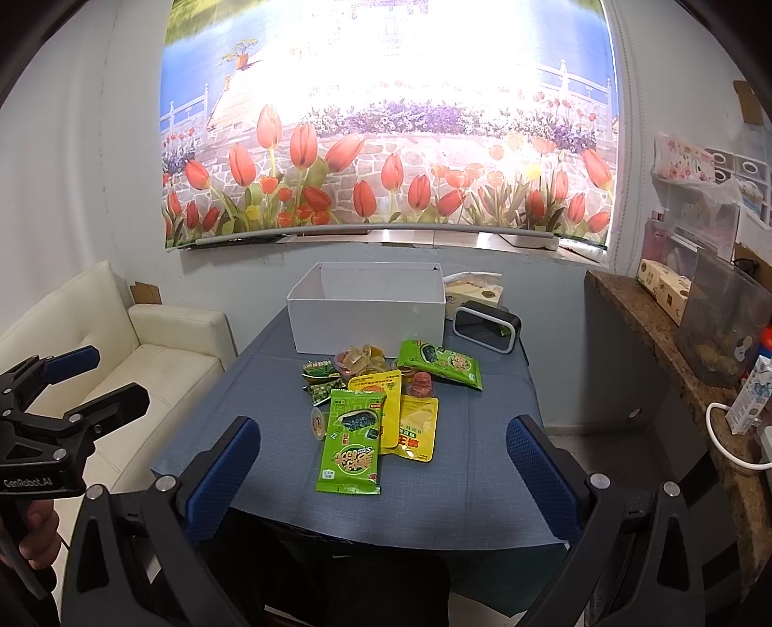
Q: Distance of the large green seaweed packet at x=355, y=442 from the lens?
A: approximately 36.4 cm
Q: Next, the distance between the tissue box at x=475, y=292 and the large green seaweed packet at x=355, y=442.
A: approximately 42.4 cm
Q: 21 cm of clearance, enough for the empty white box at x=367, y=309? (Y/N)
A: N
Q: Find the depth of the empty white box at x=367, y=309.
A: approximately 51.1 cm
